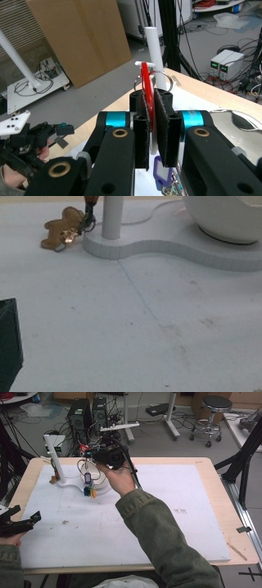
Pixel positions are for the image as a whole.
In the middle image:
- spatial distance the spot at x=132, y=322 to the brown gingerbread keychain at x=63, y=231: 13.6 cm
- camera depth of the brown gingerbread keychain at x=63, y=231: 29.6 cm
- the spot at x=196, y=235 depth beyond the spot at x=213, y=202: 4.5 cm
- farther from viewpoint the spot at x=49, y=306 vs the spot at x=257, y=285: the spot at x=257, y=285
